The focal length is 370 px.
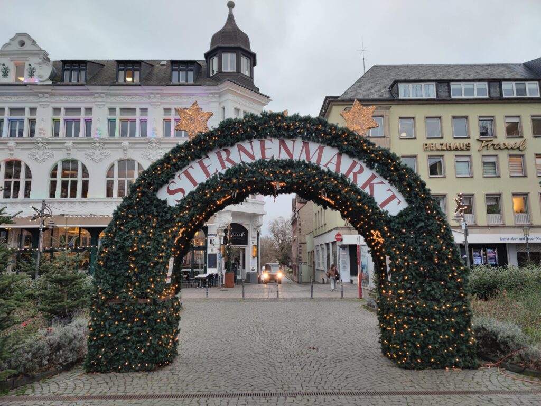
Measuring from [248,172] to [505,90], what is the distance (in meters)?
29.8

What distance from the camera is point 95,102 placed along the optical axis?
25.2 meters

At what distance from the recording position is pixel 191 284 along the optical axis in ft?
80.8

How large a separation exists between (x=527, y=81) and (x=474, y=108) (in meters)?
4.76

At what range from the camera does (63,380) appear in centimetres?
636

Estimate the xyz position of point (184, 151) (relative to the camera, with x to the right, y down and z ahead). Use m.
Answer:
(-1.71, -1.02, 7.39)

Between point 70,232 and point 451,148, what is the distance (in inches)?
1107

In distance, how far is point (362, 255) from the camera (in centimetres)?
2200

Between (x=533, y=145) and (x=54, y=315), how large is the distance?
32.9m

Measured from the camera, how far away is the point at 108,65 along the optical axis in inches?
1108

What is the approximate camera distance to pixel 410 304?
22.4ft

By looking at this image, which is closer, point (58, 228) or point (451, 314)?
point (451, 314)

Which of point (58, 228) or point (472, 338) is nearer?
point (472, 338)

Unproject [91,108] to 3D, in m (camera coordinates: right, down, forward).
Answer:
(-12.14, -6.44, 25.30)

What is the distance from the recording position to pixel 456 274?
682 cm

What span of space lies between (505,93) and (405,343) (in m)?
29.4

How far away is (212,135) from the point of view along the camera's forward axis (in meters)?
7.42

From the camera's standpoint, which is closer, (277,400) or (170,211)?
(277,400)

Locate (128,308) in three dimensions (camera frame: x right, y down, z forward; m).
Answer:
(-2.59, 1.93, 6.79)

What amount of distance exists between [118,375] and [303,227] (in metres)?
41.9

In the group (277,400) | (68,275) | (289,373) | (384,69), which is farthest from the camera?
(384,69)

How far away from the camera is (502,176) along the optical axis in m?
28.3

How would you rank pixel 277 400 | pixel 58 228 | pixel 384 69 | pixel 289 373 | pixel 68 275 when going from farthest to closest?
1. pixel 384 69
2. pixel 58 228
3. pixel 68 275
4. pixel 289 373
5. pixel 277 400
